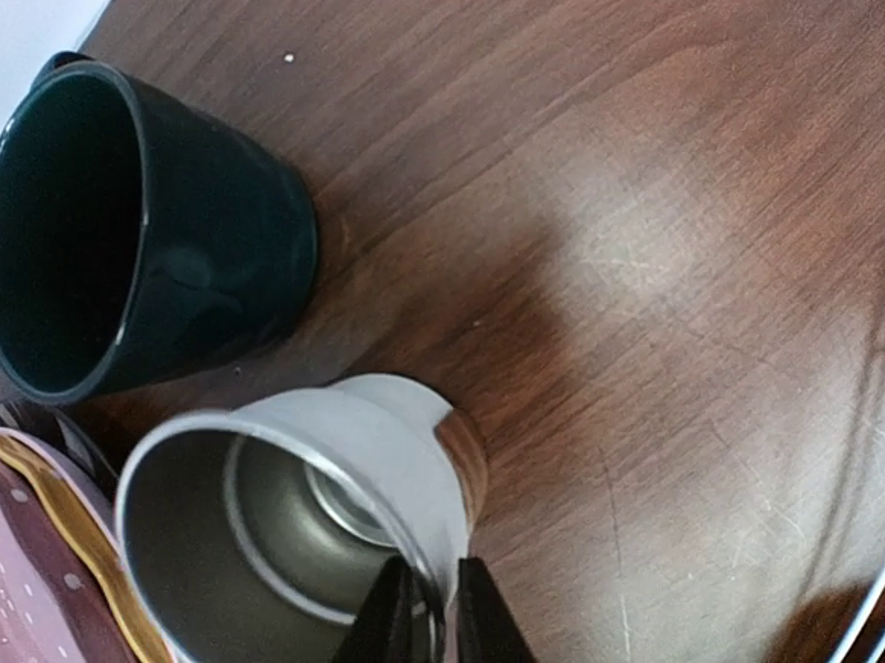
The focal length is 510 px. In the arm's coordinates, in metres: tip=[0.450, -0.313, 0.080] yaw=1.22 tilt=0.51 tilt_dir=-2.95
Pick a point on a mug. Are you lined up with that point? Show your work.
Mug: pixel (148, 241)
Going straight down, the gripper lands at: (474, 515)
Gap right in the image ≈ -0.055 m
Gap up in the image ≈ 0.067 m
Image right, in the arm's axes = (cos(yaw), sin(yaw)) = (cos(1.22), sin(1.22)) = (0.344, 0.939)
Image up, in the arm's axes = (-sin(yaw), cos(yaw)) = (-0.939, 0.344)
Move = gap right · image right + gap up · image up = -0.055 · (0.344, 0.939) + 0.067 · (-0.939, 0.344) = (-0.082, -0.029) m
New position = tip + move = (0.450, -0.313) + (-0.082, -0.029) = (0.368, -0.342) m
Distance to move = √((-0.082)² + (-0.029)²) = 0.087 m
Lined up (within 0.02 m)? 0.087 ≥ 0.02, so no
